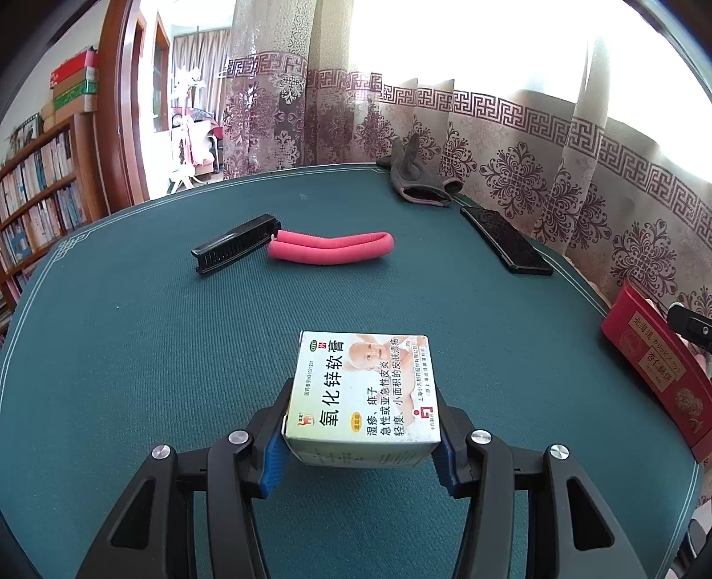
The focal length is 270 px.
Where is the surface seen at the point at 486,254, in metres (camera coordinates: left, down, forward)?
(-0.155, -0.072, 0.306)

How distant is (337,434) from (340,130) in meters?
0.63

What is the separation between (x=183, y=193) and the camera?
371mm

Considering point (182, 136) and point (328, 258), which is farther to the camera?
point (182, 136)

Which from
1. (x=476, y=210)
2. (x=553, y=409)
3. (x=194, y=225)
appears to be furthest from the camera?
(x=476, y=210)

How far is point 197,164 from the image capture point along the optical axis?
2.79m

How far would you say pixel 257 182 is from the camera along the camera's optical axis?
405 millimetres

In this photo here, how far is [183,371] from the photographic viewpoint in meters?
0.16

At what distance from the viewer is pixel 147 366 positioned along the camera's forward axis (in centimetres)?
15.3

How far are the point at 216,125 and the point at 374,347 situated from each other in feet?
15.06

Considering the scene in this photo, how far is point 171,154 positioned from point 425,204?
3.85m

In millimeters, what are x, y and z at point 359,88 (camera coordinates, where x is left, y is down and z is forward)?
(1, -496, 456)

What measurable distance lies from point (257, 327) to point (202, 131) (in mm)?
4178

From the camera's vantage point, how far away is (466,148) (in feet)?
1.36

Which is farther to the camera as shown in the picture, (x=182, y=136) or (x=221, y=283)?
(x=182, y=136)

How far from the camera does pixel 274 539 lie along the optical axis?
95 mm

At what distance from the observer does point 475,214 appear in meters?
0.38

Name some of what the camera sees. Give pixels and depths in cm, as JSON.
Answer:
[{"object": "ointment box", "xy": [363, 392], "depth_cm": 9.1}, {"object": "table", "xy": [133, 356], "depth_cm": 15.5}]
